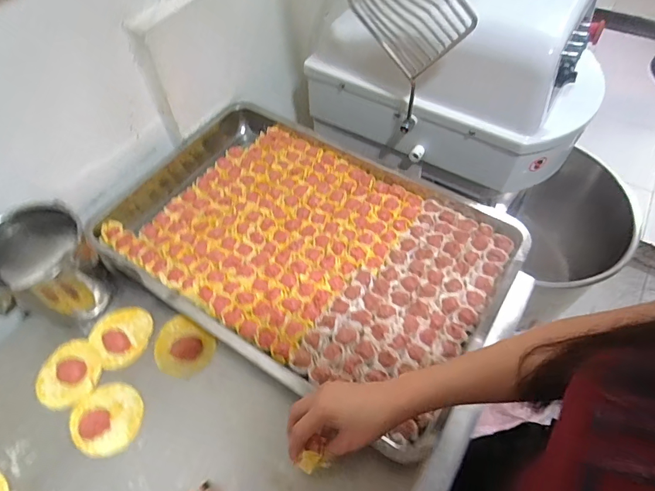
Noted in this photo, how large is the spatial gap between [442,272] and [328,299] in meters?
0.17

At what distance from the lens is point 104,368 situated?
55.2cm

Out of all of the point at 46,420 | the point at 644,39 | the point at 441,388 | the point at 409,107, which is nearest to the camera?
the point at 441,388

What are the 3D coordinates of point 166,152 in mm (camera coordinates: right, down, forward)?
(-283, -163, 731)

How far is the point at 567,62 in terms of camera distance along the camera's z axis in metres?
0.64

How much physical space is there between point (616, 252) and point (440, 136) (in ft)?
1.94

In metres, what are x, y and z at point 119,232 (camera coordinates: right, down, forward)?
(-0.317, -0.020, 0.635)

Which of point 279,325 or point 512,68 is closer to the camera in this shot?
point 279,325

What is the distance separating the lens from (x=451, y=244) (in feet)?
2.03

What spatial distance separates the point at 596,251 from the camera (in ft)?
3.34

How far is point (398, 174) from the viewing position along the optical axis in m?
0.68

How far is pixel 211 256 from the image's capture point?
24.15 inches

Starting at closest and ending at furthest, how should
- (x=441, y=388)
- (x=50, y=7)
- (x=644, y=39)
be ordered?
(x=441, y=388) → (x=50, y=7) → (x=644, y=39)

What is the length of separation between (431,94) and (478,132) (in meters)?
0.10

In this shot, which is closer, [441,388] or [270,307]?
[441,388]

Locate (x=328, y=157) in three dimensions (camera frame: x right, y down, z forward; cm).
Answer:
(0.2, -15.2, 72.2)

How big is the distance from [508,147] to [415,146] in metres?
0.17

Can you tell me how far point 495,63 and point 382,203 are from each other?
265 mm

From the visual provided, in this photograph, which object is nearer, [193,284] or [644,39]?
[193,284]

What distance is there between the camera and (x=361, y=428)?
0.40 metres

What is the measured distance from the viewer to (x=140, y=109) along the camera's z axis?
2.255ft

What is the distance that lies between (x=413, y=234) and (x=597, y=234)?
635 millimetres

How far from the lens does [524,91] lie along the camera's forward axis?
63.8 cm
